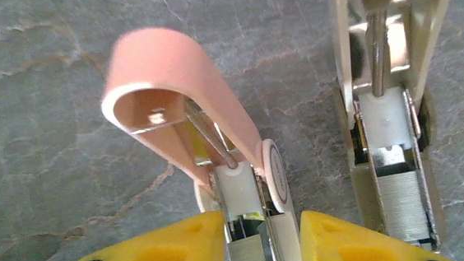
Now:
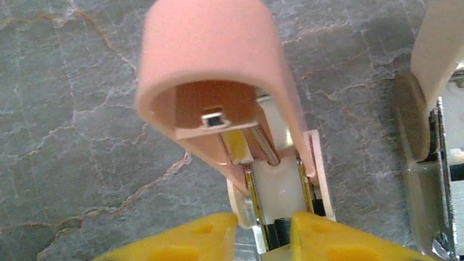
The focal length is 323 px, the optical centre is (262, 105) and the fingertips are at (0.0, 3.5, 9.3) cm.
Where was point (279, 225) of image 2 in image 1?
[243, 220]
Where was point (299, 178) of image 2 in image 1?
[253, 178]
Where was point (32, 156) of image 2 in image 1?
[43, 174]
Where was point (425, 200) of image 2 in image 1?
[366, 197]
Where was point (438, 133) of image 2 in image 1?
[362, 135]
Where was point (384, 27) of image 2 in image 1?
[326, 52]
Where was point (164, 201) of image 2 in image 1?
[152, 209]
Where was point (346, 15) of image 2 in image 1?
[294, 43]
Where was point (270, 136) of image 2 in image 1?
[222, 141]
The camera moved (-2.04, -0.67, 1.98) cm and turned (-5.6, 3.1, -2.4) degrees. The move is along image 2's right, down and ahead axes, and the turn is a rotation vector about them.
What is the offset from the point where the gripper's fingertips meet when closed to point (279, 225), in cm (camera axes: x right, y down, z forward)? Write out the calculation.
Same point in image 1: (243, 220)
Lens distortion: small
Corrected for the turn = (243, 220) rotated by (5.6, -3.1, 2.4) degrees = (222, 185)
Shift in x = 222 - 279 = -57 px
Pixels from centre = 222 - 262 = -40 px
Depth = (focal length * move right - pixels from centre * move ahead) / shift = (323 * (-2.04) - (-40) * 1.98) / (-57) = (-658.92 - (-79.2)) / (-57) = -579.72 / (-57) = 10.2 cm
Right of the camera = (x - centre x) * depth / focal length = (279 - 262) * 10.2 / 323 = 0.5 cm
Down from the camera = (y - centre y) * depth / focal length = (225 - 105) * 10.2 / 323 = 3.8 cm
From the fingertips = (right, down, depth) - fingertips = (0.5, 3.8, 10.2) - (0.0, 3.5, 9.3) = (0.5, 0.3, 0.9) cm
Between the fingers? maybe
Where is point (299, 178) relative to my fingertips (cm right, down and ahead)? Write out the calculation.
Same point in image 1: (253, 178)
Lens distortion: small
Corrected for the turn = (253, 178) rotated by (5.6, -3.1, 2.4) degrees = (233, 145)
Shift in x = 233 - 299 = -66 px
Pixels from centre = 233 - 262 = -29 px
Depth = (focal length * move right - pixels from centre * move ahead) / shift = (323 * (-2.04) - (-29) * 1.98) / (-66) = (-658.92 - (-57.42)) / (-66) = -601.5 / (-66) = 9.1 cm
Right of the camera = (x - centre x) * depth / focal length = (299 - 262) * 9.1 / 323 = 1.0 cm
Down from the camera = (y - centre y) * depth / focal length = (178 - 105) * 9.1 / 323 = 2.1 cm
From the fingertips = (right, down, depth) - fingertips = (1.0, 2.1, 9.1) - (0.0, 3.5, 9.3) = (1.0, -1.4, -0.2) cm
Between the fingers? maybe
